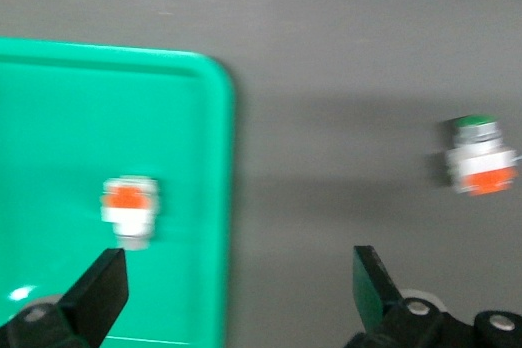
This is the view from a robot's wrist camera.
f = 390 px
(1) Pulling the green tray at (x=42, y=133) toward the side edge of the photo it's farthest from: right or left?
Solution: right
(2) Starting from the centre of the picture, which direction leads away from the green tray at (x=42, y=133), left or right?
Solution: right
